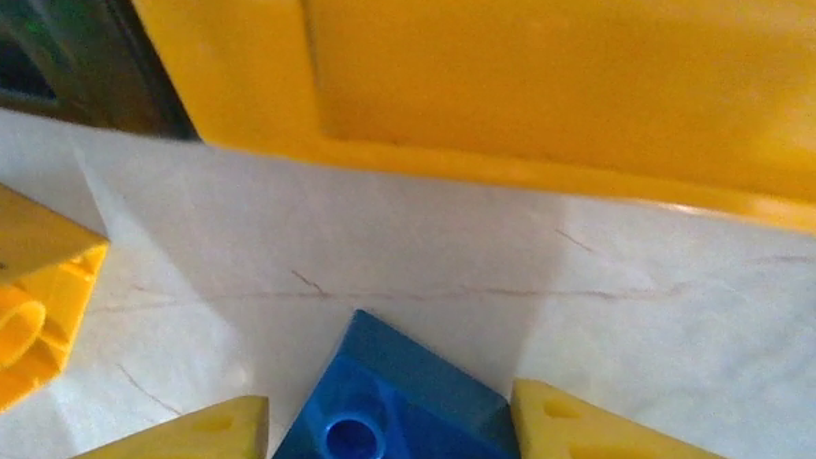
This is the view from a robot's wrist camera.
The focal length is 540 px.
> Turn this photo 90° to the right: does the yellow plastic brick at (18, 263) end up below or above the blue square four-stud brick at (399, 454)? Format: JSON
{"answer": "above"}
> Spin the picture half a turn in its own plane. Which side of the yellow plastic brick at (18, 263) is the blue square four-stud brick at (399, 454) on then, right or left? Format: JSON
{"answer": "left"}
